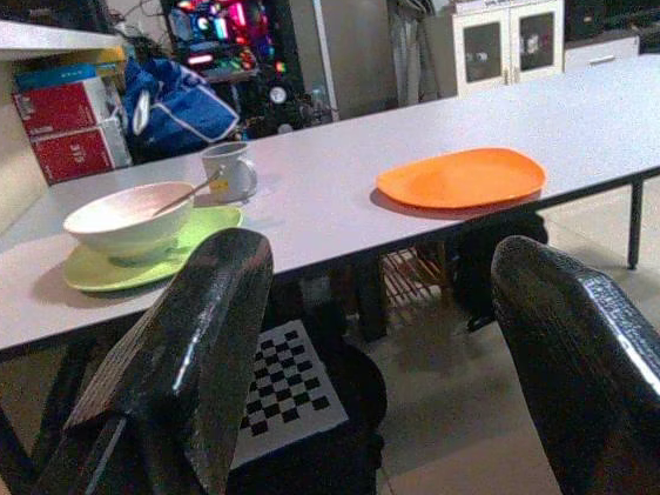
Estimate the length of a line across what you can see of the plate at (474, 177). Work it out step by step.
Real span ≈ 21.0 cm
Opposite edges: (380, 191), (542, 168)
Apparent span = √((542 − 380)² + (191 − 168)²) = 164 px
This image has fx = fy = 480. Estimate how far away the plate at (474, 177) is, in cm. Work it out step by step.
Distance from the camera = focal length × real span / apparent span = 480 × 21.0 / 164 = 61.5 cm
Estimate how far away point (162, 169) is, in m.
0.97
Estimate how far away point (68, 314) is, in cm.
48.3
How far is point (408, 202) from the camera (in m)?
0.58
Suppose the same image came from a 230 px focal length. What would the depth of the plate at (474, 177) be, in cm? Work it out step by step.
Distance from the camera = focal length × real span / apparent span = 230 × 21.0 / 164 = 29.5 cm
